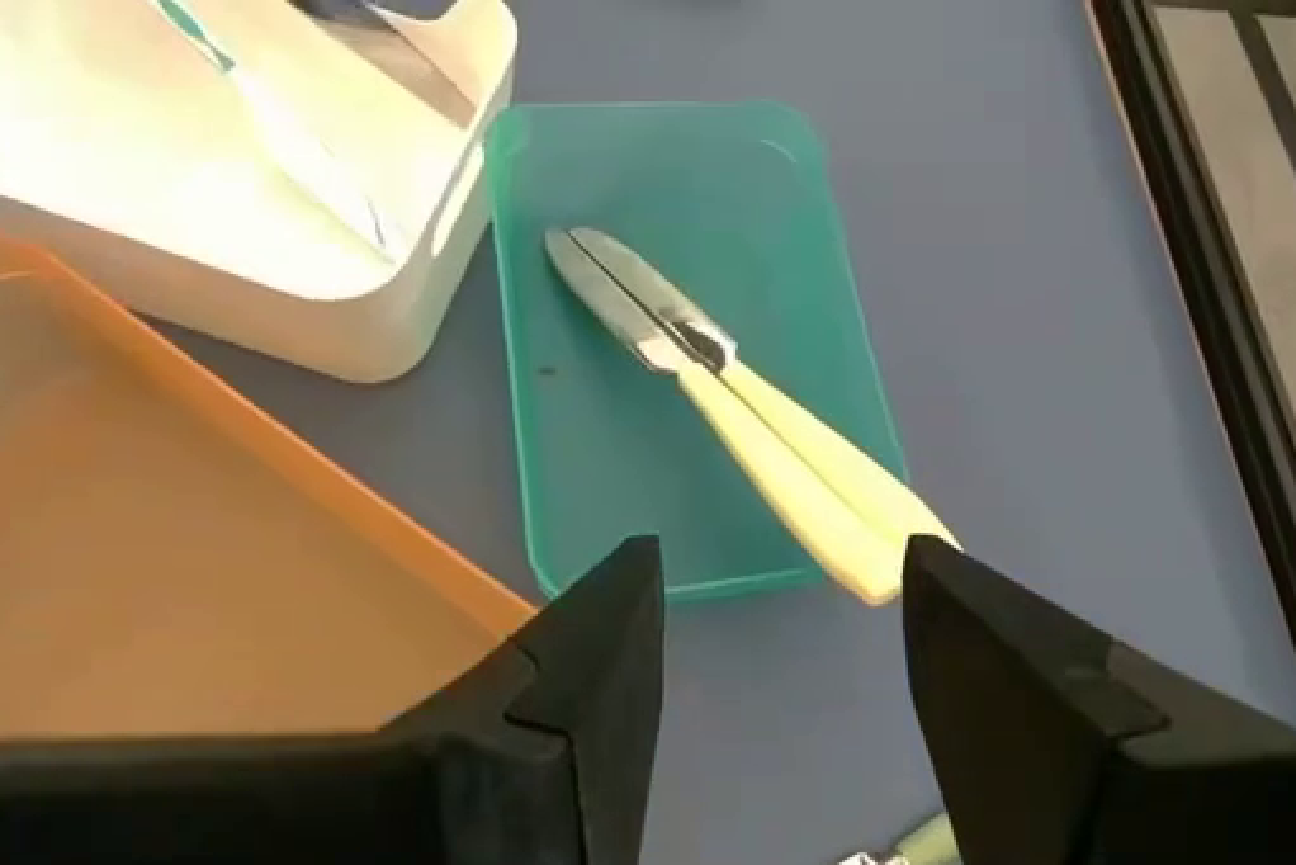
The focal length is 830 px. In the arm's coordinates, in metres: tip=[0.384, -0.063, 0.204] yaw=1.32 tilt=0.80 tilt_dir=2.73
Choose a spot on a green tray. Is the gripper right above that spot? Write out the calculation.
Green tray: at (612, 457)
Where the gripper would land: (631, 736)
Offset right in the picture ≈ -0.012 m
Offset up in the picture ≈ 0.106 m
Picture right, in the arm's axes = (cos(yaw), sin(yaw)) = (cos(1.32), sin(1.32)) = (0.248, 0.969)
Picture up, in the arm's axes = (-sin(yaw), cos(yaw)) = (-0.969, 0.248)
Move = offset right × picture right + offset up × picture up = -0.012 × (0.248, 0.969) + 0.106 × (-0.969, 0.248) = (-0.106, 0.015) m
Target = tip + move = (0.384, -0.063) + (-0.106, 0.015) = (0.278, -0.048) m
Distance to move = √((-0.106)² + 0.015²) = 0.107 m
Lined up (within 0.02 m)? 0.107 ≥ 0.02, so no
